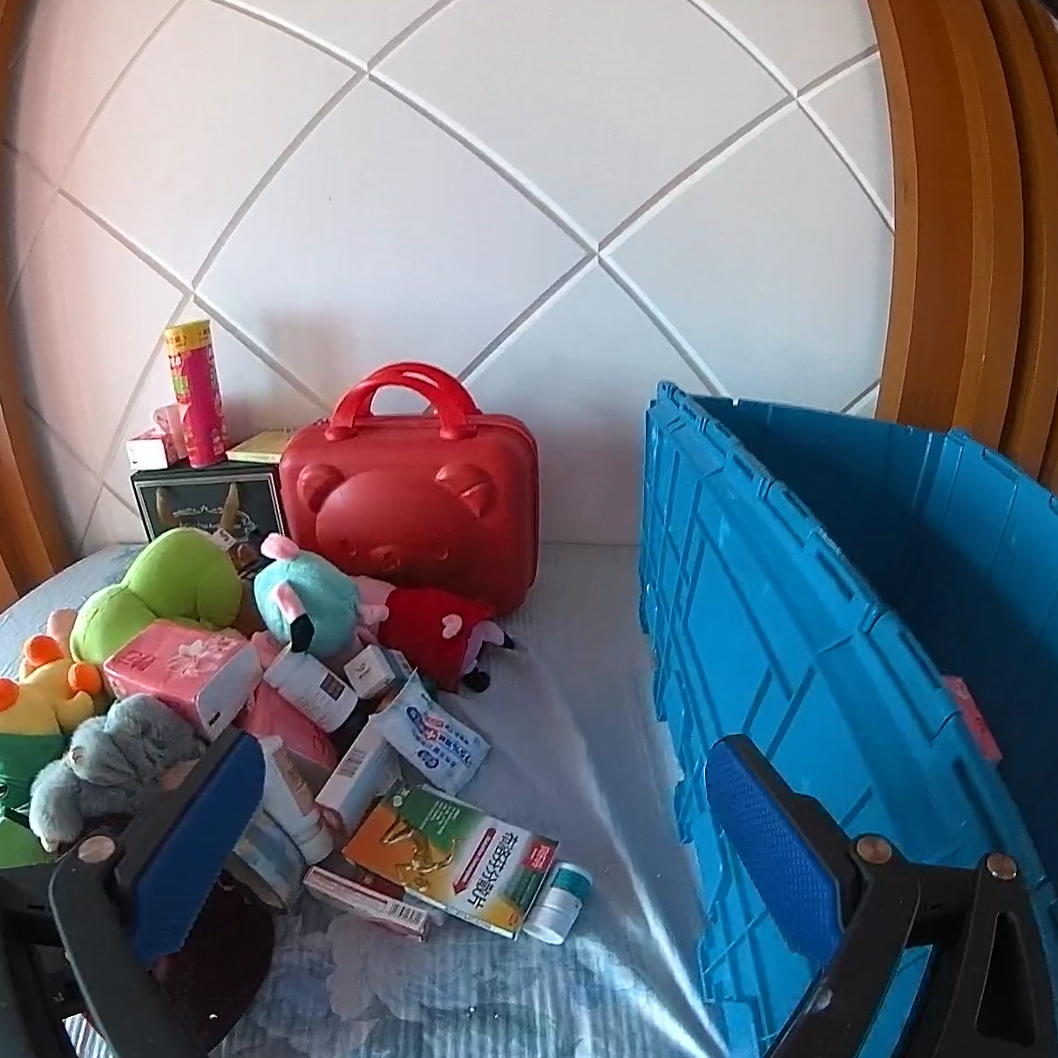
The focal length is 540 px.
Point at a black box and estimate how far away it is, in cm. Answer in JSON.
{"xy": [204, 505], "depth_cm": 69.8}
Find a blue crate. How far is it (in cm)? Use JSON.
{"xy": [873, 654], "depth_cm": 15.1}
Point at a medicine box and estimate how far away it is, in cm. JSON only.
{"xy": [455, 857], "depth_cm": 36.0}
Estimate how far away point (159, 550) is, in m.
0.488
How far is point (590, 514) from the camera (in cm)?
80.2
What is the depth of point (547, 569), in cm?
75.9
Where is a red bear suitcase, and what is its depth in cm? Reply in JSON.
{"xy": [411, 505], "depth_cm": 55.6}
